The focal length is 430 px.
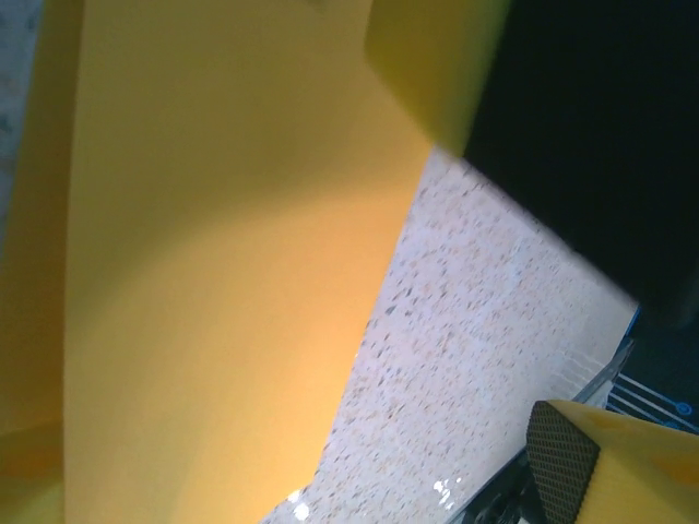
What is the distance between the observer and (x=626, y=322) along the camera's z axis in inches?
20.02

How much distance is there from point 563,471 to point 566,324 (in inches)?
10.82

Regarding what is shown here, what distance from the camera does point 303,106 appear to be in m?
0.093

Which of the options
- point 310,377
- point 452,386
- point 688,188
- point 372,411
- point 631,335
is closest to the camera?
point 688,188

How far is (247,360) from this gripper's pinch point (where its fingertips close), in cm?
3.6

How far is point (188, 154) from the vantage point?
0.265 feet

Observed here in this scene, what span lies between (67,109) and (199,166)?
0.077 feet

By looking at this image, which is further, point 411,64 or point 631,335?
point 631,335

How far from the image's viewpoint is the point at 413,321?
0.164 metres

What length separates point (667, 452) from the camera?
6.9 centimetres

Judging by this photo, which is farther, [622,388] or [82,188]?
[622,388]

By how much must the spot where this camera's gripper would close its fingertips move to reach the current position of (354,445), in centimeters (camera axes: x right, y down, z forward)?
(0.1, 4.2, 8.1)

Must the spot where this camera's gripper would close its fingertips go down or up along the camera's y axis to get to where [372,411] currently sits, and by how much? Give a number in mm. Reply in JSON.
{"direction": "down", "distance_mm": 27}

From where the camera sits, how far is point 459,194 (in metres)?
0.150

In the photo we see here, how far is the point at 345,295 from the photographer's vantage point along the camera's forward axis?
5.05 inches

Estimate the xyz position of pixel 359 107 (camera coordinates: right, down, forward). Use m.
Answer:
(0.003, -0.038, 0.104)

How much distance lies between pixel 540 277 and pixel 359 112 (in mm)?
178

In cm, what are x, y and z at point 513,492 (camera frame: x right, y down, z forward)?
(15.1, 21.3, 38.7)

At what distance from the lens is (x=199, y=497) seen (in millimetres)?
123

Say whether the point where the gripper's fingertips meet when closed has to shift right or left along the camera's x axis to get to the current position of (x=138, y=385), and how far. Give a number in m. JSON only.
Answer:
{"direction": "left", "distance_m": 0.048}

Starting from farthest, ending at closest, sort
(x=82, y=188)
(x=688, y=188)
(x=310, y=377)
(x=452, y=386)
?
(x=452, y=386)
(x=310, y=377)
(x=82, y=188)
(x=688, y=188)

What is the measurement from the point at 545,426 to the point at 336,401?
3.18 inches

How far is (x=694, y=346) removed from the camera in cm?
54.4

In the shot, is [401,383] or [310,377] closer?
[310,377]

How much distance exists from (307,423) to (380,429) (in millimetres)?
51

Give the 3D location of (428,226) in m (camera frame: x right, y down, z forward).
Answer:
(0.027, -0.012, 0.145)
